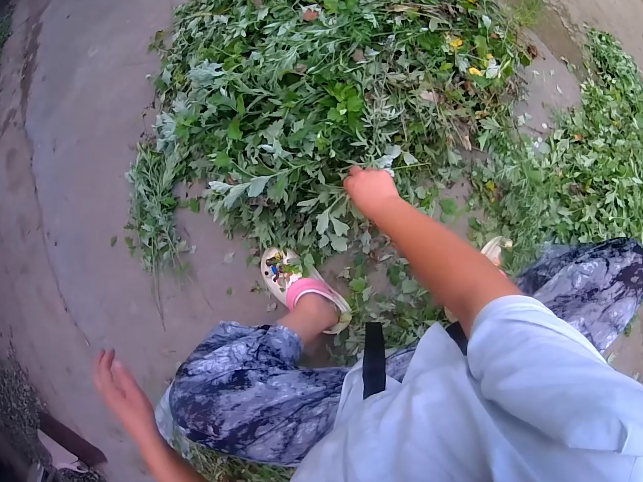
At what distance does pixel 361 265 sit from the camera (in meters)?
0.743

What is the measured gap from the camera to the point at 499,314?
23.7 cm

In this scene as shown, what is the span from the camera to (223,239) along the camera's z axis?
77.3 centimetres

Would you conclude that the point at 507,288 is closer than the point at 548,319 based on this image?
No

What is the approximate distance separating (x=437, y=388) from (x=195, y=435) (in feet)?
0.998

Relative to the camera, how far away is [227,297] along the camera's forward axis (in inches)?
30.60

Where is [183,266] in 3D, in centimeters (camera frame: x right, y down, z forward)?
(-36.5, 6.7, 75.4)

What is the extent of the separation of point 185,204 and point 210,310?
0.967 ft

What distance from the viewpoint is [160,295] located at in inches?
31.14

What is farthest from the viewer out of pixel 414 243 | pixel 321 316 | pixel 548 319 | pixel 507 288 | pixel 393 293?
pixel 393 293

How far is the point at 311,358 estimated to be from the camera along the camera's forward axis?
75.8 cm

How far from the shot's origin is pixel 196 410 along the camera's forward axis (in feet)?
1.038

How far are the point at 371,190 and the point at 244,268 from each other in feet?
1.438

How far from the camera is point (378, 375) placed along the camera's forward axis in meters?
0.380

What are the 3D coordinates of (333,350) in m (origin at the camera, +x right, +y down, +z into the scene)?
(0.026, 0.281, 0.754)

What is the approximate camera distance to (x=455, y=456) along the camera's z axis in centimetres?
16.4

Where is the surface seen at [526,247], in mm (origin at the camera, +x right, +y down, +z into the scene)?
(495, 18, 630)

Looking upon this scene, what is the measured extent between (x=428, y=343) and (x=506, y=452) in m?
0.229

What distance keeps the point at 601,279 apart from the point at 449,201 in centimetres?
45.5

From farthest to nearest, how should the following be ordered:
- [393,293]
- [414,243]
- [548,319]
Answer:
1. [393,293]
2. [414,243]
3. [548,319]

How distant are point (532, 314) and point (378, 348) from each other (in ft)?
0.900

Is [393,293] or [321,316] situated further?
[393,293]
